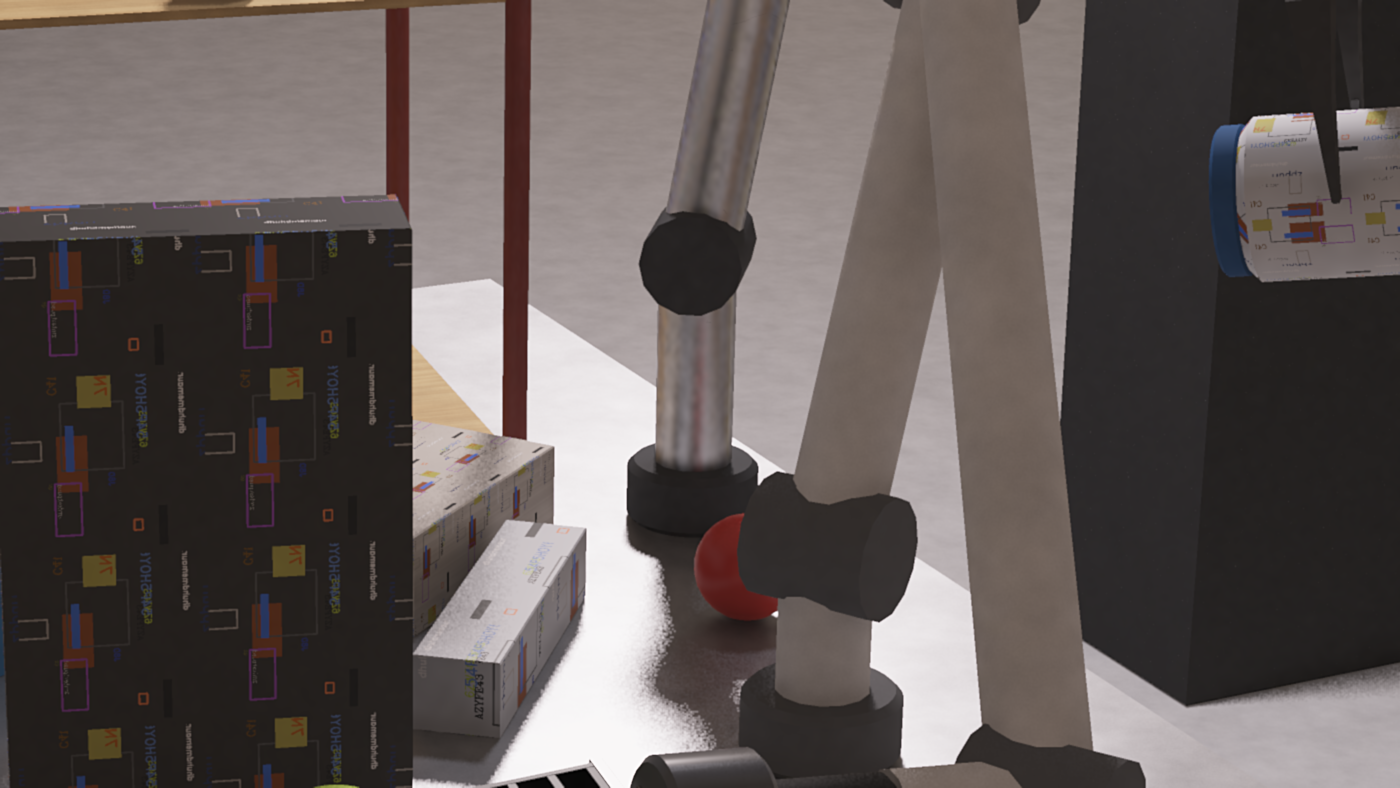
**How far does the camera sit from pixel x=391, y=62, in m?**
Roughly 2.29 m.

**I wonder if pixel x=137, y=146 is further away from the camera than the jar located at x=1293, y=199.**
Yes.

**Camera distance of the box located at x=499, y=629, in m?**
Roughly 1.79 m.

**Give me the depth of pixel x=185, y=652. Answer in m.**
Roughly 1.62 m.

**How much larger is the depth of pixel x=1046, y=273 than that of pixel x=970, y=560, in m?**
Roughly 3.72 m.

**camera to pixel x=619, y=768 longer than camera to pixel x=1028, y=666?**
Yes.

